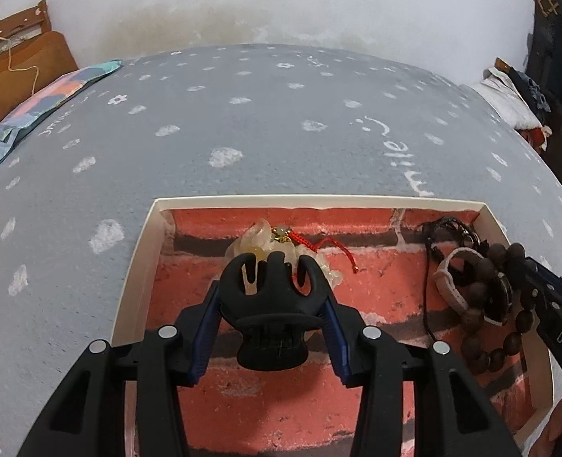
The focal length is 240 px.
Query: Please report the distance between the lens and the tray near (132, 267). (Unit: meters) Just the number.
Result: 0.133
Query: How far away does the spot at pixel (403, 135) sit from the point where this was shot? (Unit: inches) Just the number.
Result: 13.5
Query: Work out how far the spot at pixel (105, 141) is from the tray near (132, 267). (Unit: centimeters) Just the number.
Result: 29.6
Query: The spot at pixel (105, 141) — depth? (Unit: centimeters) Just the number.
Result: 29.7
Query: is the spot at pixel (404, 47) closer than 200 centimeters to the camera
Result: yes
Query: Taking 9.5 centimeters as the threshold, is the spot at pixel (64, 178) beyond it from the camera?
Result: yes
